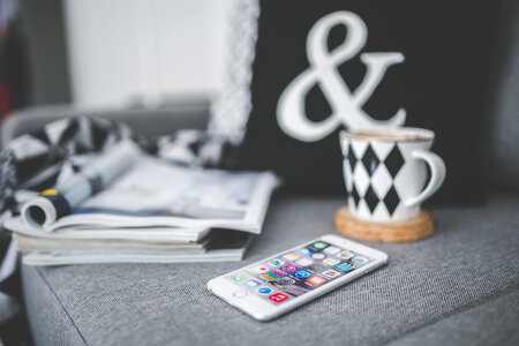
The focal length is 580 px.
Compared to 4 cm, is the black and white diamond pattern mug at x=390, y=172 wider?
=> yes
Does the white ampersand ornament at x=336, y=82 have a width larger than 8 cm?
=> yes
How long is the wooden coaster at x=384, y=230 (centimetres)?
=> 9.3 cm
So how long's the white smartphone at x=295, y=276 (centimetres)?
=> 13.7 cm
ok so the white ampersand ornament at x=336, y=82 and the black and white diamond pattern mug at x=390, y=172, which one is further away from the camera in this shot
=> the white ampersand ornament
